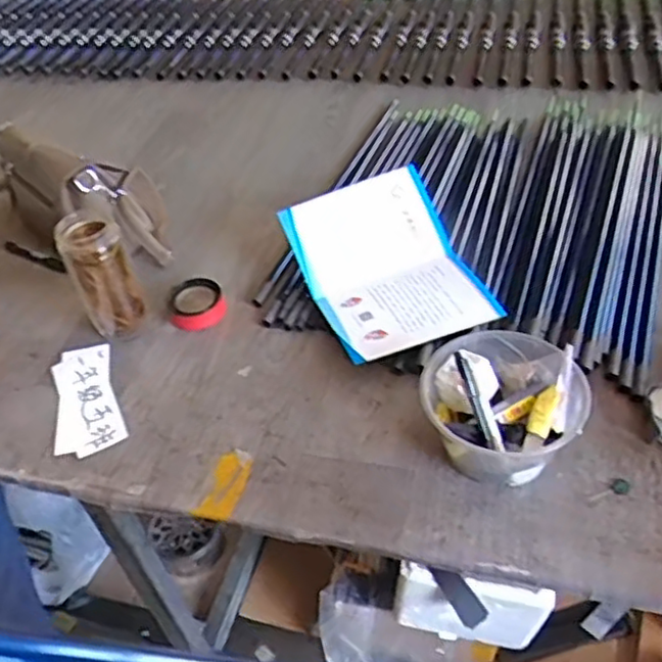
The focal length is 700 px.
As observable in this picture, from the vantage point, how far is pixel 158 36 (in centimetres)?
175.7

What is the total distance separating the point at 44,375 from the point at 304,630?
0.722 meters

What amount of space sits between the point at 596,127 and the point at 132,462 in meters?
1.039

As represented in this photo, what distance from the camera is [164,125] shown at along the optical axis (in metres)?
1.387

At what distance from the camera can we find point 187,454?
806mm

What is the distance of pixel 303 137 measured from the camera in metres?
1.387

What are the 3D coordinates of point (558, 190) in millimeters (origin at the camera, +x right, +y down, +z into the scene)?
(484, -299, 1484)

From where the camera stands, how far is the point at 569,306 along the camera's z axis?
1.718 meters

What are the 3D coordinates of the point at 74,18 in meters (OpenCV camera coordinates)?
(-0.711, -0.864, 1.930)

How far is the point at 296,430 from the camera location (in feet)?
2.672

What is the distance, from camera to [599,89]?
4.810ft

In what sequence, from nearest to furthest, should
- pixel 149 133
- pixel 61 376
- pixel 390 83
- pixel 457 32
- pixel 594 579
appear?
pixel 594 579 < pixel 61 376 < pixel 149 133 < pixel 390 83 < pixel 457 32

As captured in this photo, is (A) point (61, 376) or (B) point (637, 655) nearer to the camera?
(A) point (61, 376)

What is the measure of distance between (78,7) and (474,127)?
1.299 meters

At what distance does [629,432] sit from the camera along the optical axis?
30.24 inches

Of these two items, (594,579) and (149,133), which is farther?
(149,133)

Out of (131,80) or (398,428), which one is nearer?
(398,428)

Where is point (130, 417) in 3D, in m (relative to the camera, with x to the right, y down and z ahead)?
(-0.245, 0.105, 0.850)

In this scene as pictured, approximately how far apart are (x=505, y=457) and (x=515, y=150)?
86.4 cm

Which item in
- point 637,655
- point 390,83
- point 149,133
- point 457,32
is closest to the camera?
point 637,655

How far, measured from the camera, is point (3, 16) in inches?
77.62

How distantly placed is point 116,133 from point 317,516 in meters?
1.010

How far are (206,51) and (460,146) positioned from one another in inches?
27.22
